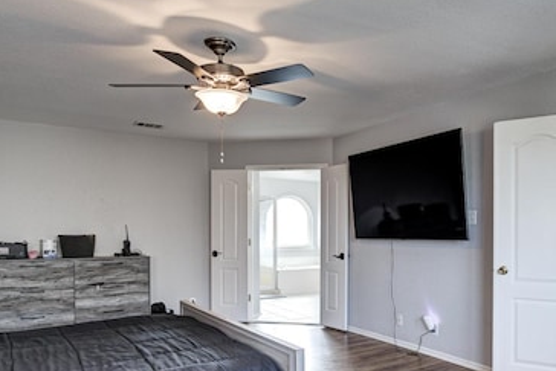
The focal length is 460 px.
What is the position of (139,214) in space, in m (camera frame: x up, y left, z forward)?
(-0.39, 1.64, 6.00)

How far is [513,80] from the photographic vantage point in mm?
3470

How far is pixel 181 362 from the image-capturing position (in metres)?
2.38

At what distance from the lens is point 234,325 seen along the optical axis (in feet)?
9.50

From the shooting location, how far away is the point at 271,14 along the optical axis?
103 inches

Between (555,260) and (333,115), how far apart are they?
8.42 ft

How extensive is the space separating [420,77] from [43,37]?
8.24ft

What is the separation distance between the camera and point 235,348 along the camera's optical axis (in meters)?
2.56

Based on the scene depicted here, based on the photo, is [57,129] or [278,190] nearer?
[57,129]

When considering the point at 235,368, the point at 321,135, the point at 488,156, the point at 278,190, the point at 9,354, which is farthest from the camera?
the point at 278,190

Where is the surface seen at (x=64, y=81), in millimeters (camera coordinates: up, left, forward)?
(782, 1607, 4029)

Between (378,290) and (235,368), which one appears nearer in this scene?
(235,368)

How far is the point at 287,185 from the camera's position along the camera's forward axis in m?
9.71

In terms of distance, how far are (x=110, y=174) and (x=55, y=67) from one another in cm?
234

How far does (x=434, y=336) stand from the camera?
13.4ft

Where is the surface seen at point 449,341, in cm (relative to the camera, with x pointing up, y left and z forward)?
(-145, -160, 391)

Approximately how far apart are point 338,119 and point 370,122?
0.39 m

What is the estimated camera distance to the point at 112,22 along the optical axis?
2.87 metres

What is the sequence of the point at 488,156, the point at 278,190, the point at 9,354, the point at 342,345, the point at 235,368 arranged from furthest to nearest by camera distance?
the point at 278,190 → the point at 342,345 → the point at 488,156 → the point at 9,354 → the point at 235,368

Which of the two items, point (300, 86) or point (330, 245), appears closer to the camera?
point (300, 86)

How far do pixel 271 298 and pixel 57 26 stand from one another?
20.5ft

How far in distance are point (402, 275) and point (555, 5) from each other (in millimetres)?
2962

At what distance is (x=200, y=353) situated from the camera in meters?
2.51
